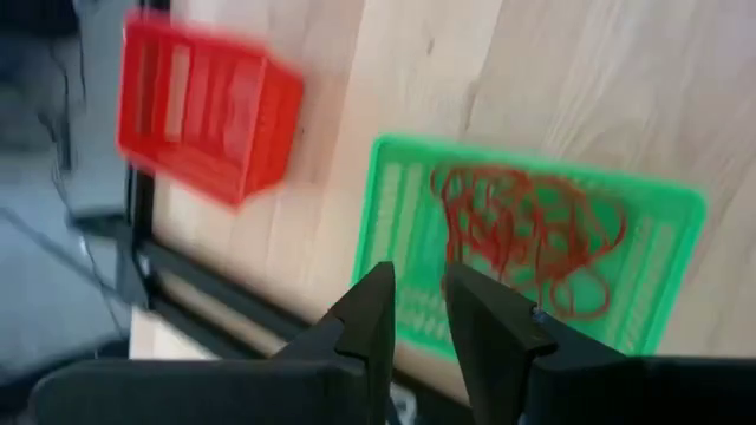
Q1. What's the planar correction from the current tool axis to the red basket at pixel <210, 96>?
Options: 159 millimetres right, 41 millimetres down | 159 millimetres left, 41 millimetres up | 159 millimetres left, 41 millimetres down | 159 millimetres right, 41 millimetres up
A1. 159 millimetres left, 41 millimetres up

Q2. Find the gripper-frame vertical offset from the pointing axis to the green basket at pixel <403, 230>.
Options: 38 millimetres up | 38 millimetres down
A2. 38 millimetres down

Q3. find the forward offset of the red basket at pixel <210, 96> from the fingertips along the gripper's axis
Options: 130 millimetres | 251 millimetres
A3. 251 millimetres

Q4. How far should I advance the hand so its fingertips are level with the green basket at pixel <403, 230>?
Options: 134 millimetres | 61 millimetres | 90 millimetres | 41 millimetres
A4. 134 millimetres

